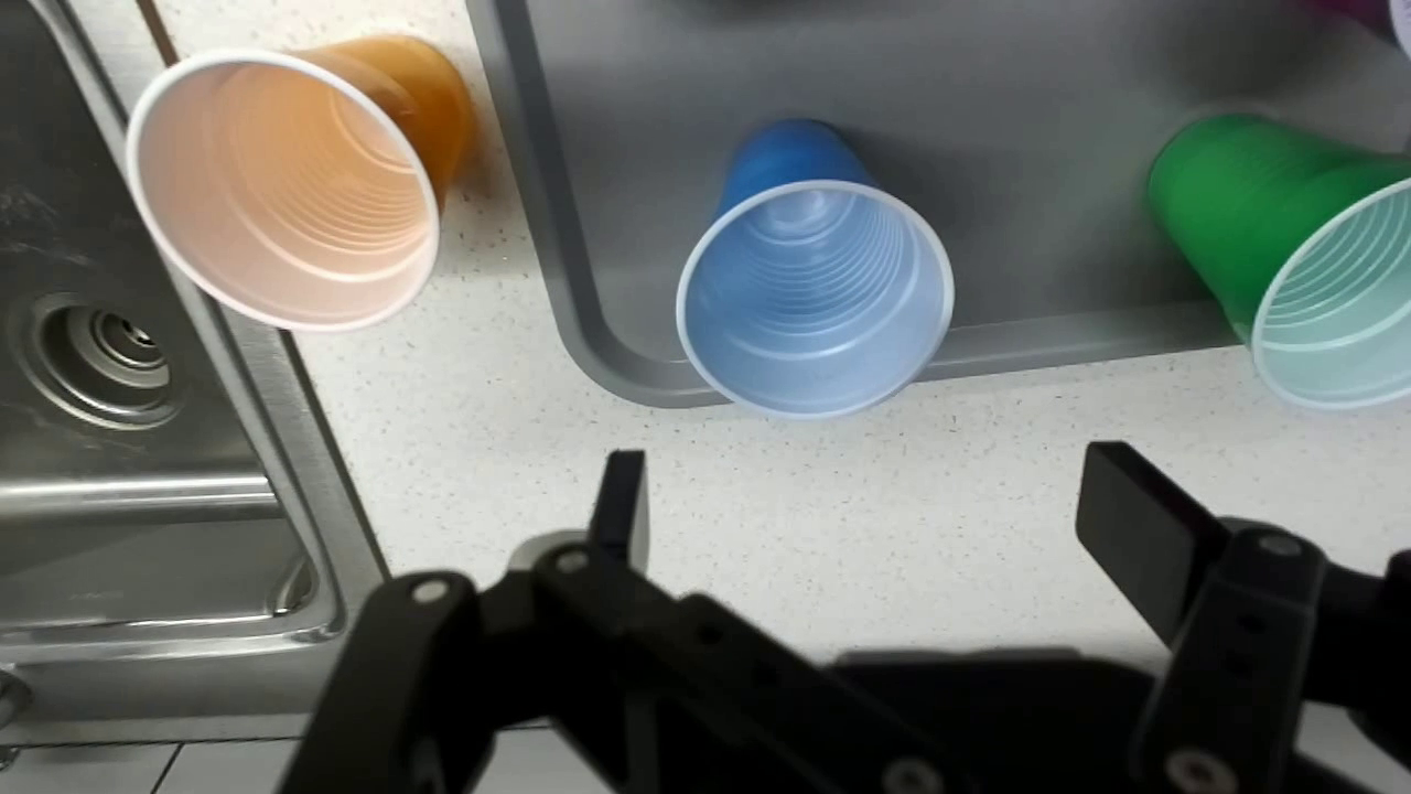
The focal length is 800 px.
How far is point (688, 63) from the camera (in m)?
0.338
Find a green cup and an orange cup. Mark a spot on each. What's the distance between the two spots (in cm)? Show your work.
Green cup: pixel (1281, 205), depth ~ 27.9 cm
Orange cup: pixel (295, 147), depth ~ 31.7 cm
Difference across the image ~ 36.3 cm
Depth difference = 31.7 - 27.9 = 3.8 cm
Straight-line distance = sqrt(difference across the image**2 + depth difference**2) = sqrt(36.3**2 + 3.8**2) = 36.5 cm
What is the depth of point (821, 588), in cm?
52.8
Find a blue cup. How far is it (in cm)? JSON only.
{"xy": [816, 296], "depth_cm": 34.4}
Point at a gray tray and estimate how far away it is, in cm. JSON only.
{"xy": [1006, 103], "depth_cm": 34.8}
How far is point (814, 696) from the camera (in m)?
0.080
